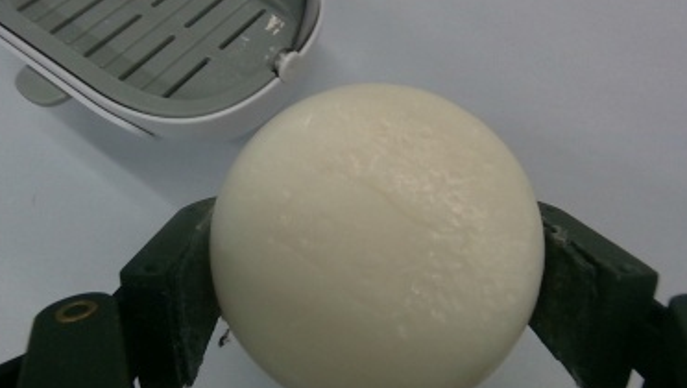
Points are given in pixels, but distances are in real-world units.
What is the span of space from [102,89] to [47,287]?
0.091m

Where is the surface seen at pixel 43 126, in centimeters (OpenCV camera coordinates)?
(-13.6, -3.1, 17.8)

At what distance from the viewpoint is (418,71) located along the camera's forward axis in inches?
6.88

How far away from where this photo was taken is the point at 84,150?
6.85 inches

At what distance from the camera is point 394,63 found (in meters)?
0.176

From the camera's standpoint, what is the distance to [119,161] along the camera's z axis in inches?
6.77

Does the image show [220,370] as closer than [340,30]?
Yes

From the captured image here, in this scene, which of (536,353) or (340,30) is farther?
(340,30)

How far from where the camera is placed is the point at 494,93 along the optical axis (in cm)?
17.1

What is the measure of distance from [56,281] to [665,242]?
241 millimetres

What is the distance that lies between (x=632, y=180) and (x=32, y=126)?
25.7 cm

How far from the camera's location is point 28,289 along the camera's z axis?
16.0 centimetres

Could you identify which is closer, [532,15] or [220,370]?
[220,370]

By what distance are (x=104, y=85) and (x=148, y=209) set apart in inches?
2.24

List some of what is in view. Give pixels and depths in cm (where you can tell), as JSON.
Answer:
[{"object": "round cream-white soap bar", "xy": [373, 244]}, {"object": "soap dish", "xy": [154, 43], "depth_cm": 14.2}]

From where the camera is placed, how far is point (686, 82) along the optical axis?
16.8 centimetres

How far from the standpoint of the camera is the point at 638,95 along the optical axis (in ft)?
0.549

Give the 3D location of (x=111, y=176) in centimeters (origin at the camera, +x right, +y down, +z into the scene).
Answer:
(-10.0, -0.8, 17.0)
